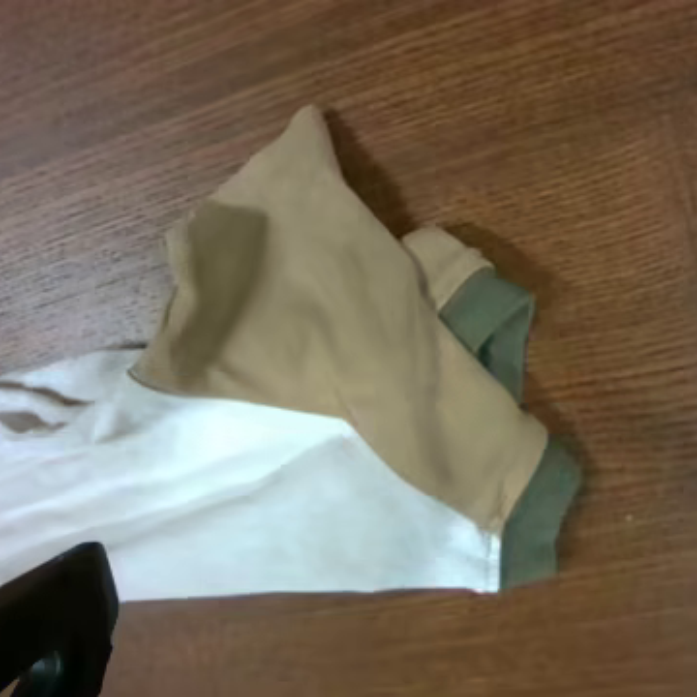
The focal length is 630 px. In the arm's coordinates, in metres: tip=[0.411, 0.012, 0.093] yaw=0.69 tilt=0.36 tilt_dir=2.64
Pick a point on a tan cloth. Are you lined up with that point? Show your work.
Tan cloth: pixel (304, 330)
Where the gripper would land: (477, 425)
Error right in the image ~ -0.056 m
Error up in the image ~ 0.029 m
Image right, in the arm's axes = (cos(yaw), sin(yaw)) = (cos(0.69), sin(0.69)) = (0.771, 0.637)
Image up, in the arm's axes = (-sin(yaw), cos(yaw)) = (-0.637, 0.771)
Move = error right * image right + error up * image up = -0.056 * (0.771, 0.637) + 0.029 * (-0.637, 0.771) = (-0.062, -0.013) m
Target = tip + move = (0.411, 0.012) + (-0.062, -0.013) = (0.349, -0.001) m
Length of the move = sqrt((-0.062)**2 + (-0.013)**2) = 0.063 m
Lined up (within 0.02 m)? 0.063 >= 0.02, so no
